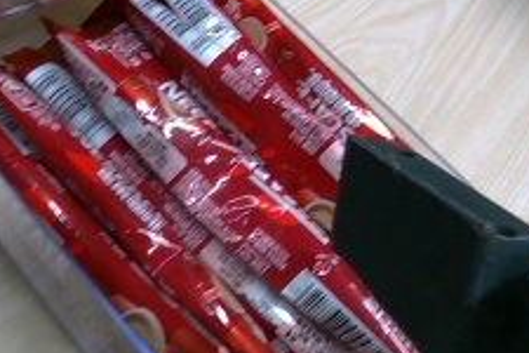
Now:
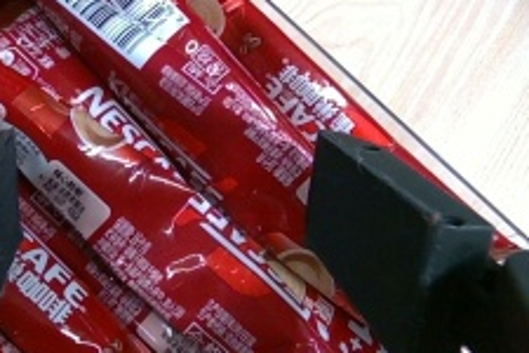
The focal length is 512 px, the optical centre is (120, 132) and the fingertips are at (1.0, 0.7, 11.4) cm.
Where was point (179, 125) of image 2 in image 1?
[234, 108]
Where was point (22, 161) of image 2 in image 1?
[123, 125]
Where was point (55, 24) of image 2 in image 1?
[142, 35]
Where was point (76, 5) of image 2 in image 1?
[163, 20]
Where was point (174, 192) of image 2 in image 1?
[230, 153]
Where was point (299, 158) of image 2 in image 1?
[322, 133]
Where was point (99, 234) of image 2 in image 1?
[177, 179]
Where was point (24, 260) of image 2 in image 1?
[130, 189]
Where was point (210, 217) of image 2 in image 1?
[257, 172]
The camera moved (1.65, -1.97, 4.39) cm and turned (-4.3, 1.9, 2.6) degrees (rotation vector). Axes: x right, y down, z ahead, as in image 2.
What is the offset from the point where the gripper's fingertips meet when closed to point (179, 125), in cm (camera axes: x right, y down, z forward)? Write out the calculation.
Match in image 1: (234, 108)
Lens distortion: small
Without the rotation = (234, 108) rotated by (4.3, -1.9, -2.6) degrees = (215, 65)
Shift in y = 65 - 125 = -60 px
Pixels from centre = 65 - 132 = -67 px
Depth = (focal length × move down - pixels from centre × move ahead) / shift = (512 × (-1.97) - (-67) × 4.39) / (-60) = (-1008.64 - (-294.13)) / (-60) = -714.51 / (-60) = 11.9 cm
Right of the camera = (x - centre x) × depth / focal length = (179 - 120) × 11.9 / 512 = 1.4 cm
Down from the camera = (y - centre y) × depth / focal length = (125 - 132) × 11.9 / 512 = -0.2 cm
Offset = (right, down, depth) - fingertips = (1.4, -0.2, 11.9) - (1.0, 0.7, 11.4) = (0.4, -0.9, 0.5) cm
If I closed now, would that point be between the fingertips? maybe
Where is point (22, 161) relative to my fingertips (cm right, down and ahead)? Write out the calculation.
Match in image 1: (123, 125)
Lens distortion: small
Without the rotation = (123, 125) rotated by (4.3, -1.9, -2.6) degrees = (105, 87)
Shift in x = 105 - 22 = 83 px
Pixels from centre = 105 - 120 = -15 px
Depth = (focal length × move right - pixels from centre × move ahead) / shift = (512 × 1.65 - (-15) × 4.39) / 83 = (844.8 - (-65.85)) / 83 = 910.65 / 83 = 11.0 cm
Right of the camera = (x - centre x) × depth / focal length = (22 - 120) × 11.0 / 512 = -2.1 cm
Down from the camera = (y - centre y) × depth / focal length = (161 - 132) × 11.0 / 512 = 0.6 cm
Offset = (right, down, depth) - fingertips = (-2.1, 0.6, 11.0) - (1.0, 0.7, 11.4) = (-3.1, -0.1, -0.4) cm
If I closed now, would that point be between the fingertips? maybe
